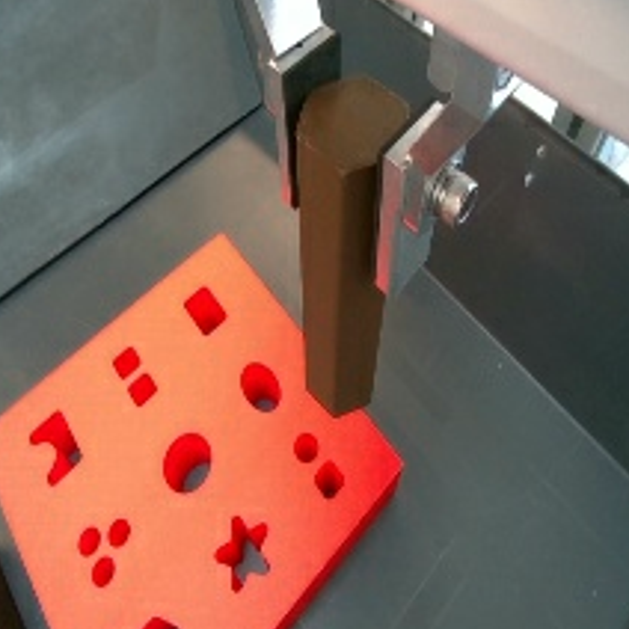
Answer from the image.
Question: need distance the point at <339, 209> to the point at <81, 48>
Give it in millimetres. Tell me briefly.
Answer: Just about 442 millimetres.

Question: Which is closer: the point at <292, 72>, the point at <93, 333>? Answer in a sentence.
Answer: That's the point at <292, 72>.

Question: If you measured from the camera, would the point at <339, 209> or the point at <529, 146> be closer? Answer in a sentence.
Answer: The point at <339, 209> is closer to the camera.

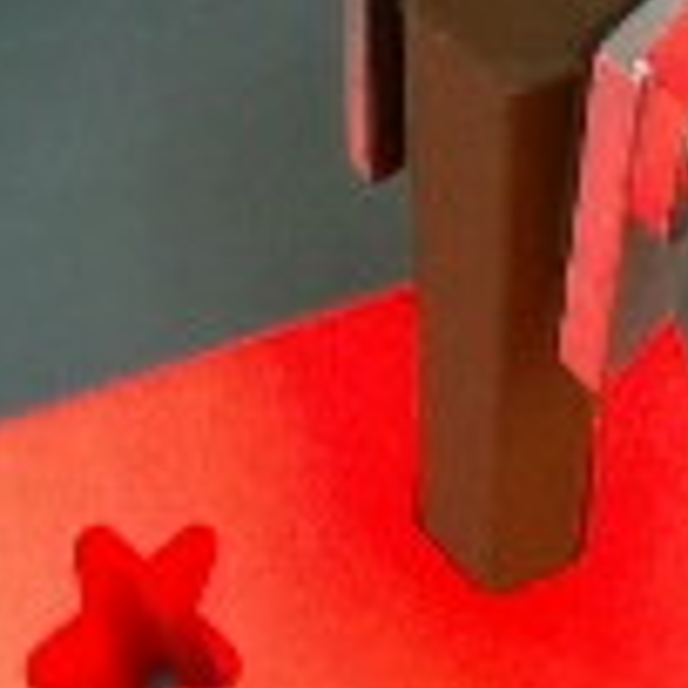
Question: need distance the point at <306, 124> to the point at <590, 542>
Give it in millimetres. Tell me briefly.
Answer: Just about 153 millimetres.

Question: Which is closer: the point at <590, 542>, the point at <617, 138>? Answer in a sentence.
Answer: That's the point at <617, 138>.

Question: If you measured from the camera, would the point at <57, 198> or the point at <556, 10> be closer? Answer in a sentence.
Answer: The point at <556, 10> is closer to the camera.

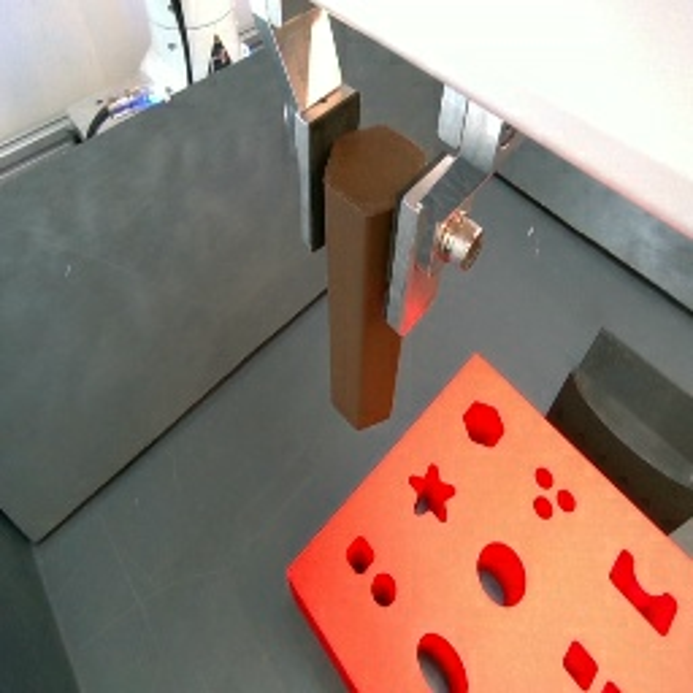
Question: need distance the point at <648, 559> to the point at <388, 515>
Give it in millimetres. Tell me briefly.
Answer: Just about 193 millimetres.

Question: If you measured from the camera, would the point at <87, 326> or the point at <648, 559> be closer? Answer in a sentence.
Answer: The point at <648, 559> is closer to the camera.

